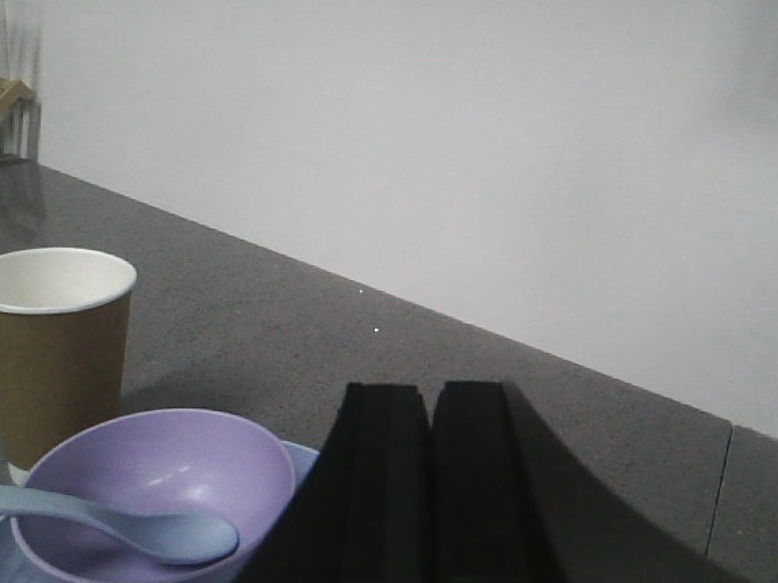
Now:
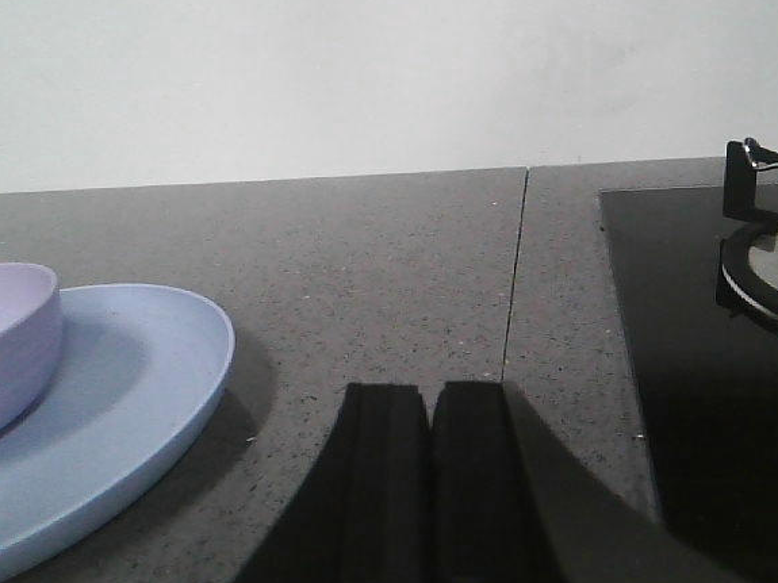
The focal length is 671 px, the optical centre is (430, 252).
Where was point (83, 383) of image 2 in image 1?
hidden
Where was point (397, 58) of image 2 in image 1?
[637, 274]
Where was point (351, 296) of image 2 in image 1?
hidden
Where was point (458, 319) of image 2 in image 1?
out of view
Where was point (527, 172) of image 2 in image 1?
[731, 432]
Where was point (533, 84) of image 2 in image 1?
[770, 352]
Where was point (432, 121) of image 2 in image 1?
[649, 341]
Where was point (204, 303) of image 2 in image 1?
hidden
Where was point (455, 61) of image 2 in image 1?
[695, 299]
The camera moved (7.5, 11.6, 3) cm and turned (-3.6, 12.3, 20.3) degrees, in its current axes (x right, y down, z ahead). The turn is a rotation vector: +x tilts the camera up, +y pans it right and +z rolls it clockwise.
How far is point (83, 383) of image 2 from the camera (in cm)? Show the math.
Same point in image 1: hidden, so can't triangulate
Depth by eye ≈ 33.5 cm
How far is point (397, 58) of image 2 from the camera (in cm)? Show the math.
Same point in image 1: (637, 274)
Lens distortion: small
With the camera's turn undone = (637, 274) rotated by (3.6, -12.3, -20.3) degrees = (478, 187)
Disparity in y = 187 − 58 = 129 px
Pixels from centre = 187 − 252 = -65 px
Depth = (focal length × move down − pixels from centre × move ahead) ÷ disparity = (671 × 11.6 − (-65) × 3) ÷ 129 = (7783.6 − (-195)) ÷ 129 = 7978.6 ÷ 129 = 61.8 cm
